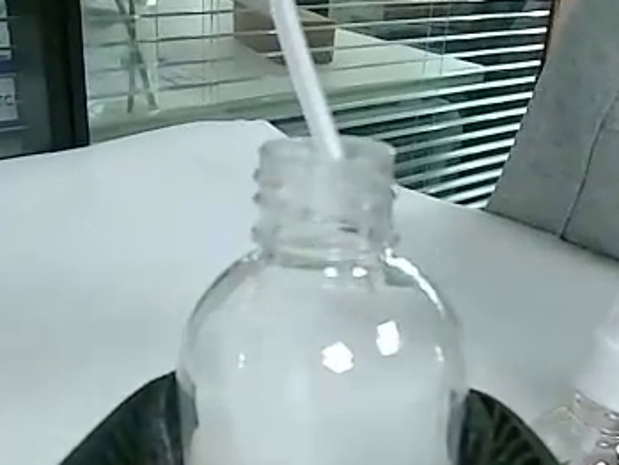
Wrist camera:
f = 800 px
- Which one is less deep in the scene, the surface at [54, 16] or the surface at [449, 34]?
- The surface at [54, 16].
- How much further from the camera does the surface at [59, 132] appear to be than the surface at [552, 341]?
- 23.7 centimetres.
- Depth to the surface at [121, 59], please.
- 75.2 centimetres.
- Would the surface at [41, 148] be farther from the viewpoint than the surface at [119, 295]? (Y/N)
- Y.
